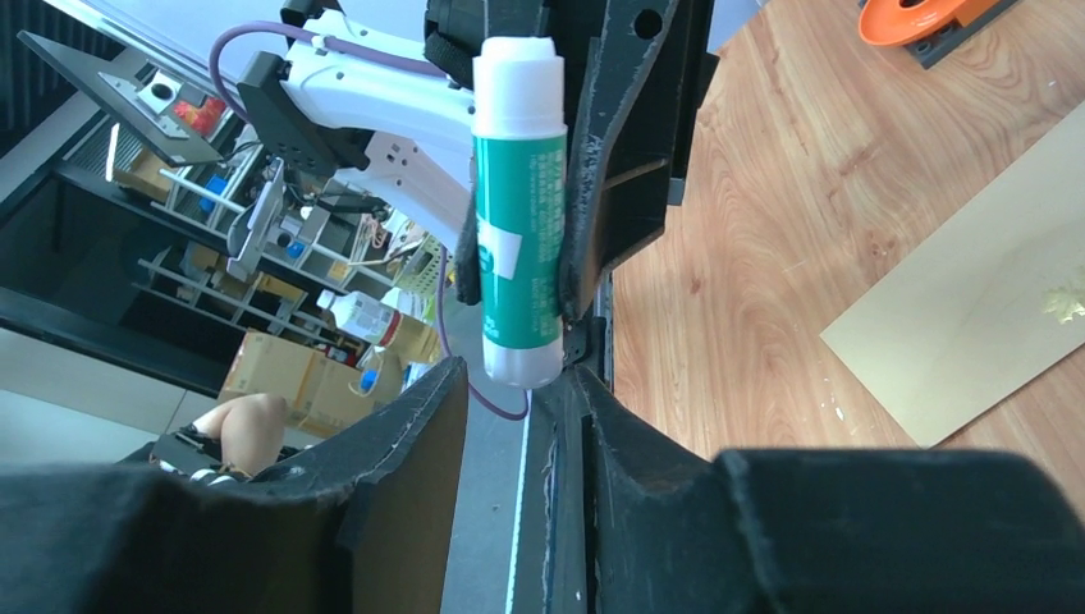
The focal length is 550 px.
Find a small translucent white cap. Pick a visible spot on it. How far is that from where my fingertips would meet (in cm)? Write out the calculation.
Where the fingertips would meet: pixel (515, 370), depth ≈ 14.9 cm
Small translucent white cap: pixel (517, 63), depth ≈ 10.0 cm
Ahead = object depth - fingertip depth = 10.0 - 14.9 = -4.9 cm
Right of the fingertips ≈ 0.2 cm
Down from the fingertips ≈ -6.2 cm
Total distance = sqrt(ahead^2 + right^2 + down^2) = sqrt((-4.9)^2 + 0.2^2 + (-6.2)^2) = 7.9 cm
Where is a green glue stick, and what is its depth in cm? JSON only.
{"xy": [521, 128], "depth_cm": 10.4}
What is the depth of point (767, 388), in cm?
41.3
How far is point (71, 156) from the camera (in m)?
4.049
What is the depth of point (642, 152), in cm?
17.1
